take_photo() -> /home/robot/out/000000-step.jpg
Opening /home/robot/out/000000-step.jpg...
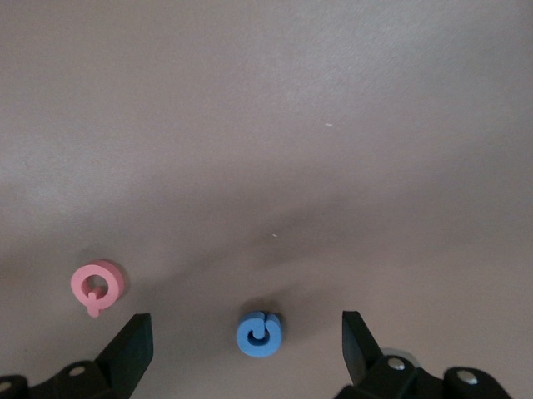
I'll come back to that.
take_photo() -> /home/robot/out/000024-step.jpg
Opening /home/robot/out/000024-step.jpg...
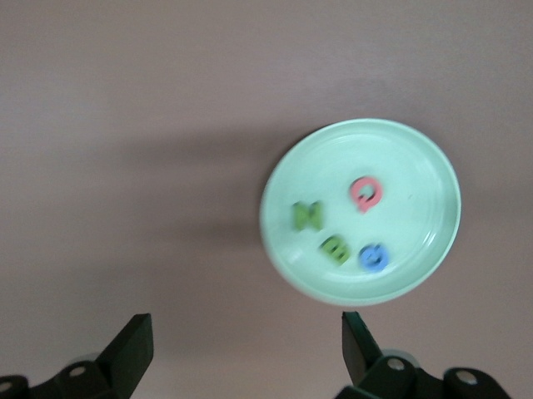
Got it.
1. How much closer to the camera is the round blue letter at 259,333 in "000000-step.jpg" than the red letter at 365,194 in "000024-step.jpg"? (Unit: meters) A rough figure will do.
0.12
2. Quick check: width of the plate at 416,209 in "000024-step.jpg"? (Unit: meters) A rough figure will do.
0.20
